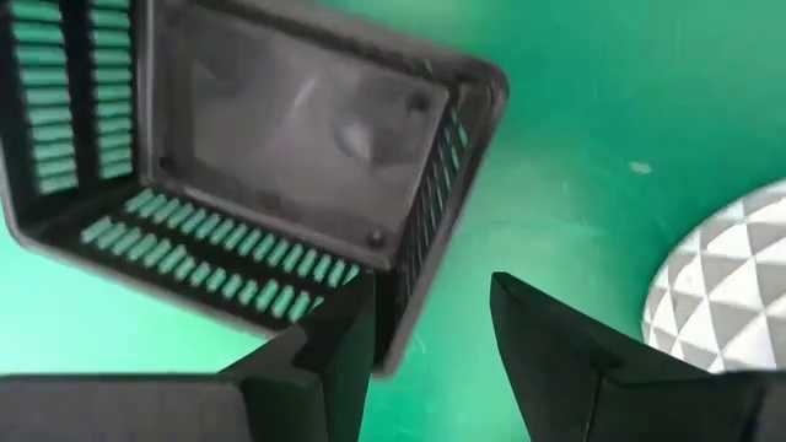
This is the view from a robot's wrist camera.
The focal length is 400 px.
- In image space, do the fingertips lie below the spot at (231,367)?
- No.
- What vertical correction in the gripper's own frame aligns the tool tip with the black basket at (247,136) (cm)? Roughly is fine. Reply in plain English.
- Go 3 centimetres up.
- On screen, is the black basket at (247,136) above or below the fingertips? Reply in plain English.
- The black basket at (247,136) appears above the fingertips in the picture.
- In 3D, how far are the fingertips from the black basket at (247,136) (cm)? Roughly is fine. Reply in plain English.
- 13 centimetres.
